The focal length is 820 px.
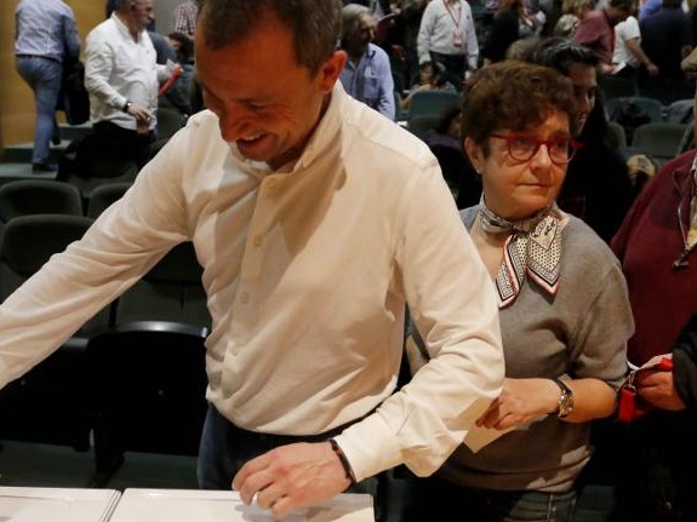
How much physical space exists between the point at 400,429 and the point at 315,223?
0.32 metres

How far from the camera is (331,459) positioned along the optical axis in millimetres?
1033

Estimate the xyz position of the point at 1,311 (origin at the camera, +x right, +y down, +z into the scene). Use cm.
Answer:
(-52, 8, 121)

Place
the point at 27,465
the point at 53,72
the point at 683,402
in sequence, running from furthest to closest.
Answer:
the point at 53,72 > the point at 27,465 > the point at 683,402

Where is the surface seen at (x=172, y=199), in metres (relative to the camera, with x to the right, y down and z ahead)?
(-0.27, -0.10, 1.28)

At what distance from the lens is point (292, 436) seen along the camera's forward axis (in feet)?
4.27

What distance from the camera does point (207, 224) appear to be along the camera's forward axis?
1.26 m

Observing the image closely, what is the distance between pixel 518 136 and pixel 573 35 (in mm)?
6825

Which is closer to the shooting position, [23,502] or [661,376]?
[23,502]

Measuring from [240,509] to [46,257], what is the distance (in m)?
2.59

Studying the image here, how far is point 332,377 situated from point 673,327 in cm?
65

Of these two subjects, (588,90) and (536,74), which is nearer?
(536,74)

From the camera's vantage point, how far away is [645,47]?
861 cm

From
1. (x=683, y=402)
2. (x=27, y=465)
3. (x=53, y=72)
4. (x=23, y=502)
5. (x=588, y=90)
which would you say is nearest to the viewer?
(x=23, y=502)

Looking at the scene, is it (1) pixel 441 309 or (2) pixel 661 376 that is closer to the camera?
(1) pixel 441 309

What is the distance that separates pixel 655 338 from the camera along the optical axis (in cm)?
151

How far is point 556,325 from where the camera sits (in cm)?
144

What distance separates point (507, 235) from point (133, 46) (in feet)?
15.2

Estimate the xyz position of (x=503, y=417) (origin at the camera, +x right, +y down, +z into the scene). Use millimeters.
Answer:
(241, 244, 1281)

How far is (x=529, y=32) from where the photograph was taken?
8.65 meters

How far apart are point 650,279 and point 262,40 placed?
2.98 feet

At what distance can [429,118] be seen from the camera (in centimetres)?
583

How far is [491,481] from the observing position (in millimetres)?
1527
